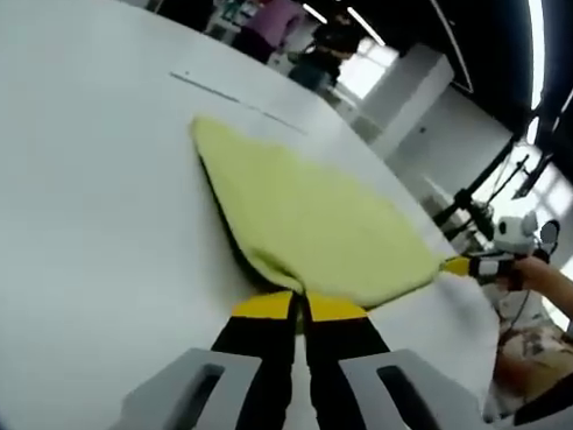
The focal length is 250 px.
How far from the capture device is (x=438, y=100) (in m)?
3.984

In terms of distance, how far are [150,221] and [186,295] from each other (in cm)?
5.0

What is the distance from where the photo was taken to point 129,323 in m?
0.087

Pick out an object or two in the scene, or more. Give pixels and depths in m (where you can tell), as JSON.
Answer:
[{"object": "yellow garment", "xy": [305, 223], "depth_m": 0.220}, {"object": "white worktop", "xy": [55, 182]}]

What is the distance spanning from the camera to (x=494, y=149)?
317.9 cm

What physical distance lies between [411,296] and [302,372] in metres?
0.198

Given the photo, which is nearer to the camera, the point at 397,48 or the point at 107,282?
the point at 107,282

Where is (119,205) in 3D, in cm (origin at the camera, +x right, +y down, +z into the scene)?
(-10.0, -0.3, 12.3)

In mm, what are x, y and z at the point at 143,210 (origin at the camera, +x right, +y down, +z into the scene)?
(-88, -1, 134)

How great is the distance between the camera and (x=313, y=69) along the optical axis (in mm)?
2052

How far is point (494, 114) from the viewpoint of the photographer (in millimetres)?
3126

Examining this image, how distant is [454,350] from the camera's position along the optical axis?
0.219 meters

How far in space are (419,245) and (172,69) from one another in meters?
0.501

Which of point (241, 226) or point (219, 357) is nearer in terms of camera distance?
point (219, 357)

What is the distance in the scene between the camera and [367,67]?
458.0cm

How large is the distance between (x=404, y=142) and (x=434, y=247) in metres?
4.838

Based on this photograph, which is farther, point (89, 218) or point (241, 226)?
point (241, 226)

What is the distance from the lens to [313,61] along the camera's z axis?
2049mm
